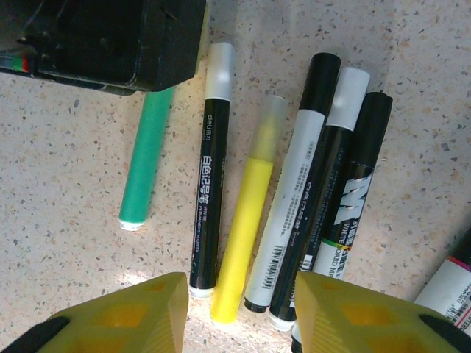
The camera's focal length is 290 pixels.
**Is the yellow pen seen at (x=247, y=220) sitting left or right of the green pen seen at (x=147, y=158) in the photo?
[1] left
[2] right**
2

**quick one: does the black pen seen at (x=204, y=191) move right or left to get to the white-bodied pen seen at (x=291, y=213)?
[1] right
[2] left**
1

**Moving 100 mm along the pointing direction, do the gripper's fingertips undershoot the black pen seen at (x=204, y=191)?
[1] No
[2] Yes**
1

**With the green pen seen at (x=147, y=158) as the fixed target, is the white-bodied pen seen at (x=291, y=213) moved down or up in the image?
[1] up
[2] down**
1

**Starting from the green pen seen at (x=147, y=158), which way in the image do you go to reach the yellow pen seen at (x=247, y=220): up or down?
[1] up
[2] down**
2

